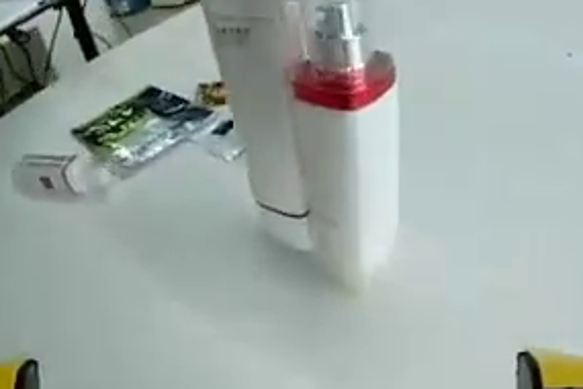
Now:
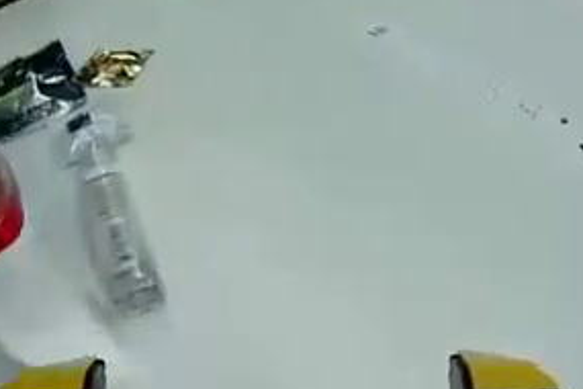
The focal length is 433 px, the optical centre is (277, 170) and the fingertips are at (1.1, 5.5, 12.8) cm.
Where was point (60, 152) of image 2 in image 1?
[217, 154]
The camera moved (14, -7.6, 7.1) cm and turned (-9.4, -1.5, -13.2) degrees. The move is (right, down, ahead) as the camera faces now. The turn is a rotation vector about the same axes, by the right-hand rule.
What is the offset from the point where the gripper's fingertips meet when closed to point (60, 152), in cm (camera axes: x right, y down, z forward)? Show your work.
Same point in image 1: (217, 154)
Lens distortion: too large to triangulate
Depth: about 30.6 cm
Right of the camera: about -16.8 cm
Down from the camera: about -1.4 cm
Offset = (right, down, depth) - fingertips = (-16.8, -1.4, 30.6) - (1.1, 5.5, 12.8) = (-17.9, -6.9, 17.8) cm
Between the fingers? no
